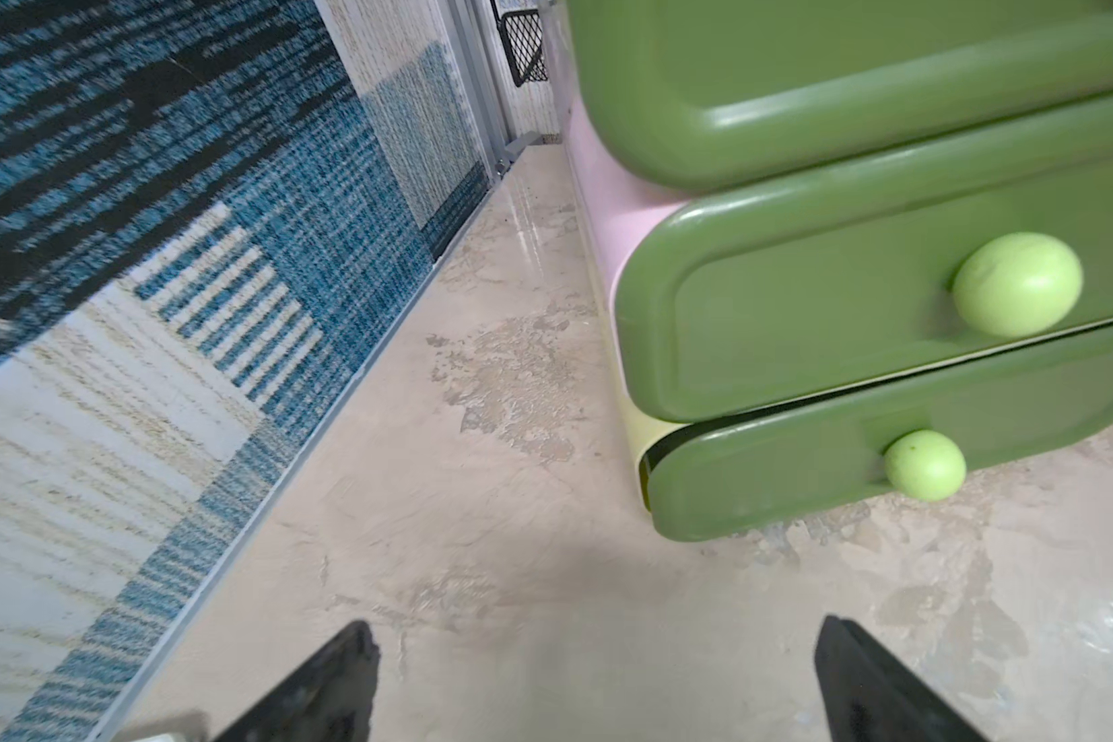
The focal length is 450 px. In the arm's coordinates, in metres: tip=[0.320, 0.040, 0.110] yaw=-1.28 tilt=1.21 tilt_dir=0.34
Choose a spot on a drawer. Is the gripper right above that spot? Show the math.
Drawer: at (757, 468)
Spot straight below the gripper: (640, 720)
Gap right in the picture ≈ 0.048 m
Gap up in the picture ≈ 0.060 m
Picture right, in the arm's axes = (cos(yaw), sin(yaw)) = (cos(-1.28), sin(-1.28)) = (0.287, -0.958)
Picture up, in the arm's axes = (-sin(yaw), cos(yaw)) = (0.958, 0.287)
Move = gap right * picture right + gap up * picture up = 0.048 * (0.287, -0.958) + 0.060 * (0.958, 0.287) = (0.071, -0.029) m
New position = tip + move = (0.320, 0.040) + (0.071, -0.029) = (0.391, 0.011) m
Distance to move = sqrt(0.071^2 + (-0.029)^2) = 0.077 m
Lined up (within 0.02 m)? 0.077 >= 0.02, so no
